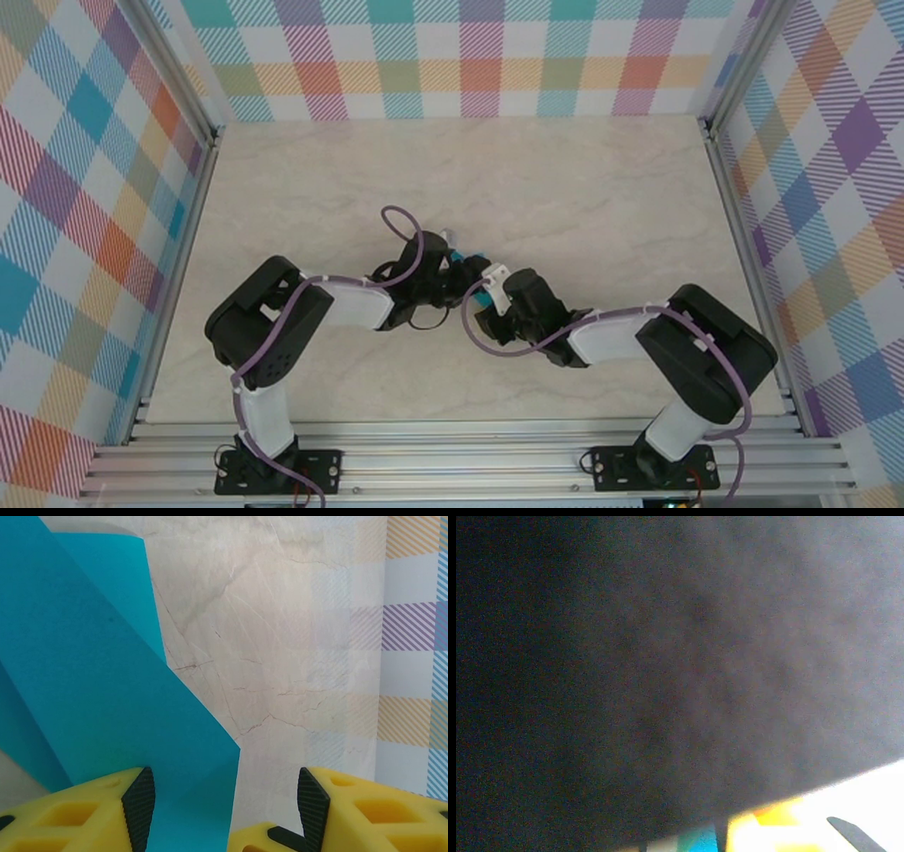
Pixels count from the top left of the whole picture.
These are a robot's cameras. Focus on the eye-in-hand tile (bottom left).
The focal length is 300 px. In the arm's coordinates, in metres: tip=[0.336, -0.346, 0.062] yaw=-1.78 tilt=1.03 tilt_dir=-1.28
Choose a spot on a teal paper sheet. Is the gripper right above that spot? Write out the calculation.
Teal paper sheet: pixel (89, 676)
Spot straight below the gripper: (181, 771)
Error right in the picture ≈ -0.027 m
Error up in the picture ≈ 0.034 m
Picture right, in the arm's axes = (cos(yaw), sin(yaw)) = (cos(-1.78), sin(-1.78)) = (-0.208, -0.978)
Picture up, in the arm's axes = (-sin(yaw), cos(yaw)) = (0.978, -0.208)
Move = error right * picture right + error up * picture up = -0.027 * (-0.208, -0.978) + 0.034 * (0.978, -0.208) = (0.039, 0.019) m
New position = tip + move = (0.336, -0.346) + (0.039, 0.019) = (0.375, -0.327) m
Distance to move = sqrt(0.039^2 + 0.019^2) = 0.043 m
Lined up (within 0.02 m)? 0.043 >= 0.02, so no
